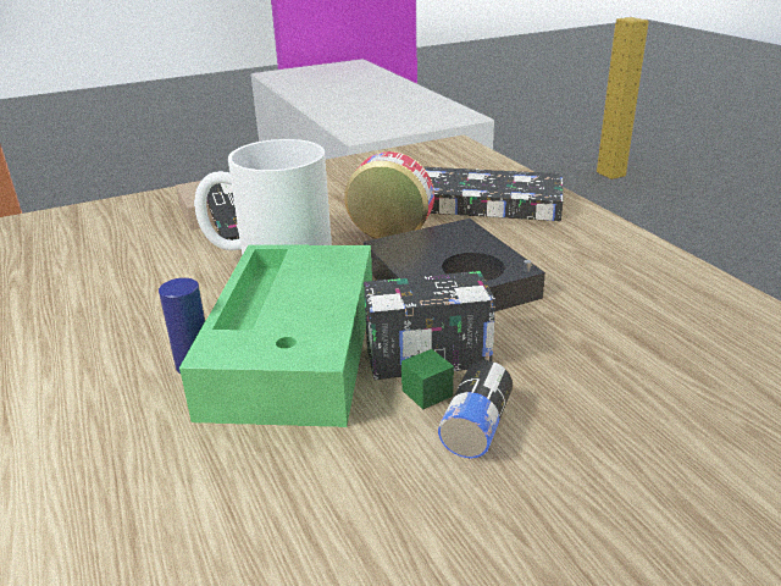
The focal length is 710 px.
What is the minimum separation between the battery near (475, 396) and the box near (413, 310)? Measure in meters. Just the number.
0.027
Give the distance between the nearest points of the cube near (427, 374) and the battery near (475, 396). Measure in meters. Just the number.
0.007
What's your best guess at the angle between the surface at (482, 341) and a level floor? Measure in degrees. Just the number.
90
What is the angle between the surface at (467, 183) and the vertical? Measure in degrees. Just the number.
90
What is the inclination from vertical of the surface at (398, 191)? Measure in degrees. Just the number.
0
